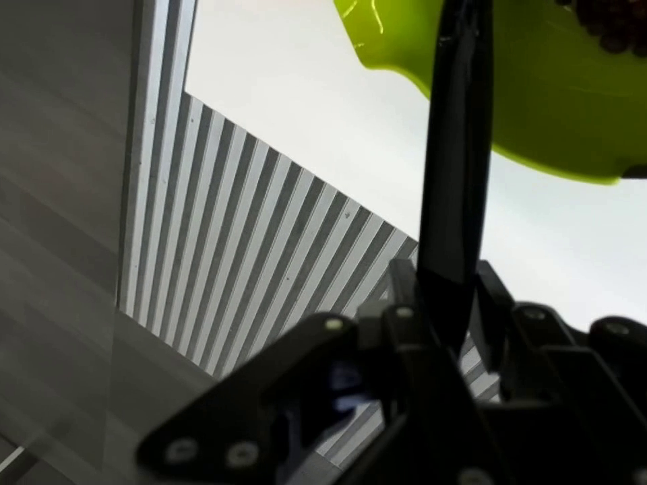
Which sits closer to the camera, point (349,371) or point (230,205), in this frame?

Point (349,371).

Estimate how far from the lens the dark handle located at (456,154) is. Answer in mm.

~131 mm.

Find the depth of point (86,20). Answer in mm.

~1378 mm.

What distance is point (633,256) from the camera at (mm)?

~270 mm.

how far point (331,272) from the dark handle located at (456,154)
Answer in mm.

~276 mm.

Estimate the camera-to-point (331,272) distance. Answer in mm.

~401 mm.

